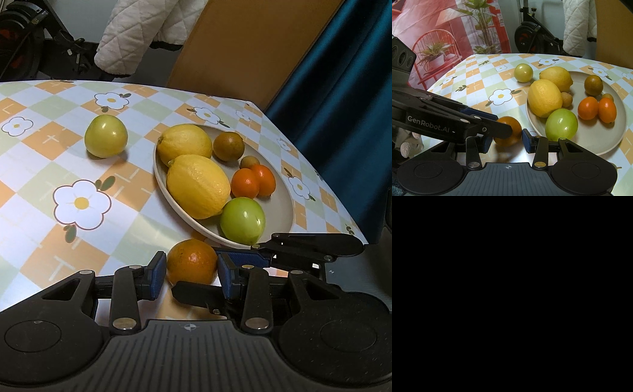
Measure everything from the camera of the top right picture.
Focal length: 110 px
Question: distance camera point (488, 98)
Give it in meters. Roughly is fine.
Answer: 0.26m, roughly.

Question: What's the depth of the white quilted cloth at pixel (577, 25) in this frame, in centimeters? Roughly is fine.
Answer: Roughly 43cm from the viewpoint.

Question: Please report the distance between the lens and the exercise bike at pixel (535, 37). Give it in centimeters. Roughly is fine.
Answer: 98cm or so.

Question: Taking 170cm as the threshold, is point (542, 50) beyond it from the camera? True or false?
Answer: False

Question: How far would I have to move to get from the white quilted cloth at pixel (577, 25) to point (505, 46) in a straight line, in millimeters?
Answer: Looks like 743mm.

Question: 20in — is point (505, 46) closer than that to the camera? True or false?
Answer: False

